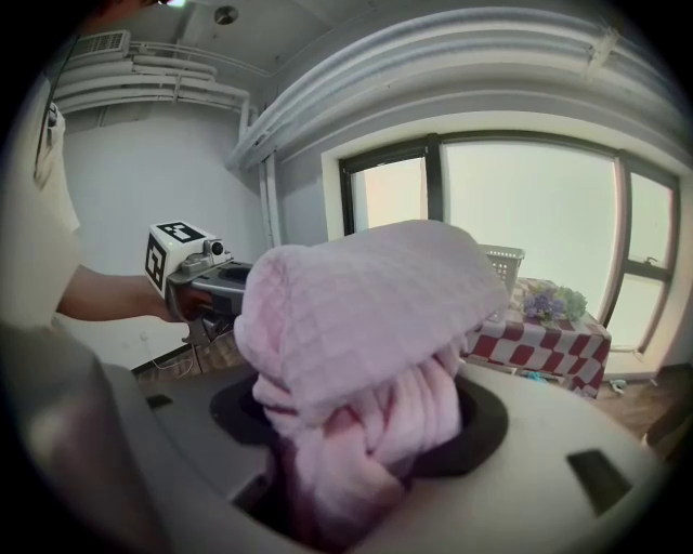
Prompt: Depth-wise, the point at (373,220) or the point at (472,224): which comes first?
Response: point at (472,224)

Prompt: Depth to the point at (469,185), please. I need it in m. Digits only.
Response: 1.05

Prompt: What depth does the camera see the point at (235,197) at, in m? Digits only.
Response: 1.73

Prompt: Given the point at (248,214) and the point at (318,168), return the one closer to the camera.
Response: point at (318,168)

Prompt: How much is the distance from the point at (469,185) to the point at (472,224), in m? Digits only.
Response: 0.32

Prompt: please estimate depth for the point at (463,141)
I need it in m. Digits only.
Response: 0.93

